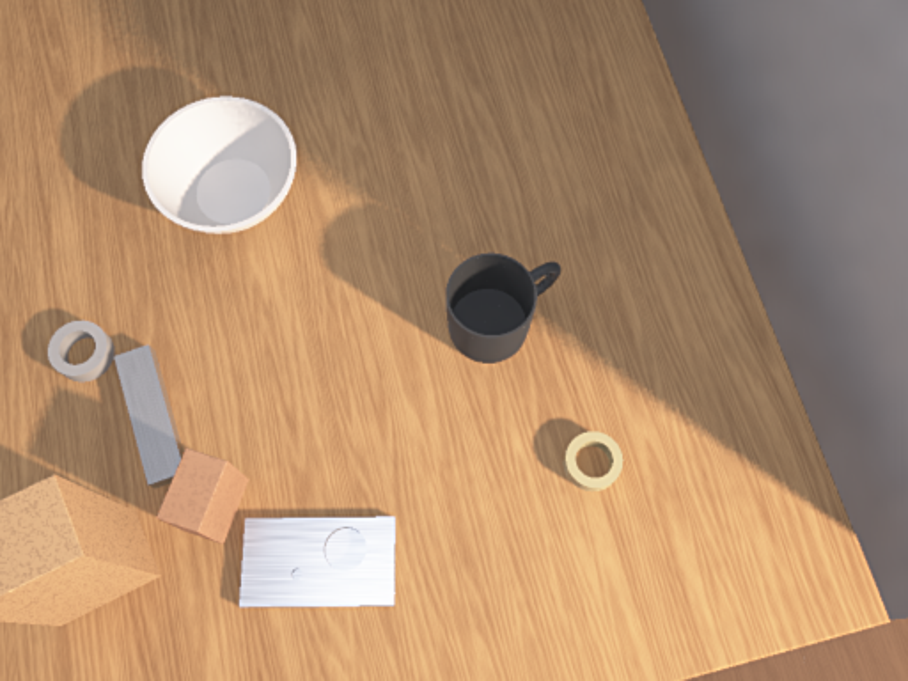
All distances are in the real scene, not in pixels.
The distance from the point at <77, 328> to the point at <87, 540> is 25 cm.
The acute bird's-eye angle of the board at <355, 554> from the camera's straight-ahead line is 89 degrees.
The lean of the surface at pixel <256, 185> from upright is 90 degrees.
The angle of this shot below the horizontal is 71 degrees.
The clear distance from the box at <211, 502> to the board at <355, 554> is 1 cm.
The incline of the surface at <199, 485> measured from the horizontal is 0 degrees.
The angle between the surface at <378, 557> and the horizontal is 0 degrees.
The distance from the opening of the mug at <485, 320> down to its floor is 7 cm.
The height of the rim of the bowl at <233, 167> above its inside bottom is 5 cm.
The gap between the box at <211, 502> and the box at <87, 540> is 3 cm.
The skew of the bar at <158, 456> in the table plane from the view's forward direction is 21 degrees.
